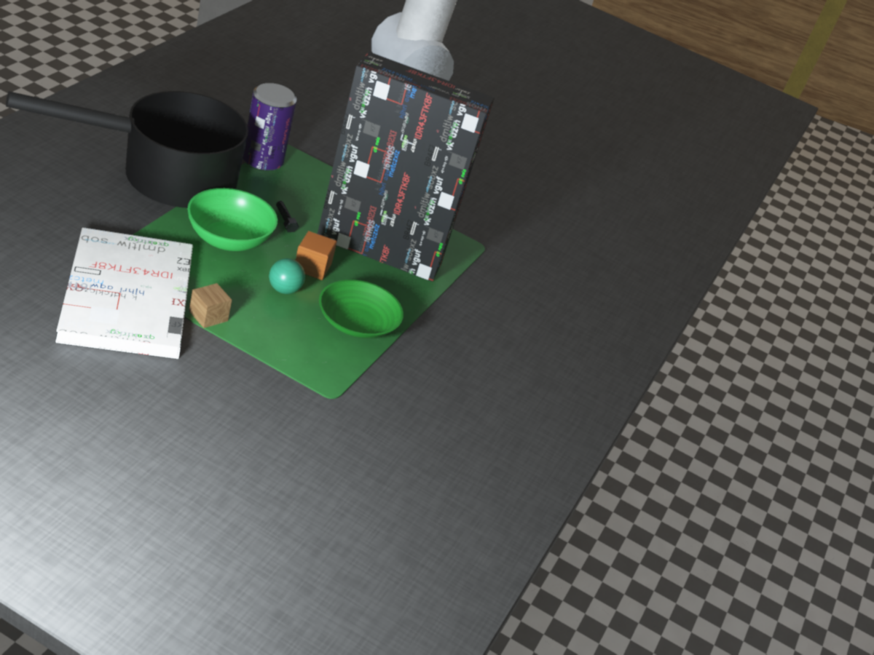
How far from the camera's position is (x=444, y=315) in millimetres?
1713

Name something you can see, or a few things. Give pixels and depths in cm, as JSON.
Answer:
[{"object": "bolt", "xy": [288, 219], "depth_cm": 176.1}, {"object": "can", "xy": [269, 126], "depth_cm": 182.2}]

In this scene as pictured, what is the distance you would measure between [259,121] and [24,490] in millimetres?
738

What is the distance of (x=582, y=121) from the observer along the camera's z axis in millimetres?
2281

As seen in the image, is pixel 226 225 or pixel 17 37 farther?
pixel 17 37

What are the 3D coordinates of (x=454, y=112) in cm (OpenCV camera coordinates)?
(2.3, -28.5, 160.1)

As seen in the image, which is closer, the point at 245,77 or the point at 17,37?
the point at 245,77

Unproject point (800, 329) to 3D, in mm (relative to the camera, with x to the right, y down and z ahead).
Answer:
(1098, 5, 3643)

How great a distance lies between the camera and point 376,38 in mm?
1994

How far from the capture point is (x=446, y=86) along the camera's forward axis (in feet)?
5.313

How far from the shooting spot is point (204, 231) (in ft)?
5.416

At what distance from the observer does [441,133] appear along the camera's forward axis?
1624 millimetres

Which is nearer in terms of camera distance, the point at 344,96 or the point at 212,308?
the point at 212,308

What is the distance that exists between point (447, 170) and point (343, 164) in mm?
151

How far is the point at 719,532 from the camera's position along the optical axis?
9.423 feet

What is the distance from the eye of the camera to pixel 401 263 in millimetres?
1760

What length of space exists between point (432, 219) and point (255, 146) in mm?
332

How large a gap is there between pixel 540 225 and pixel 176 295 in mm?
653
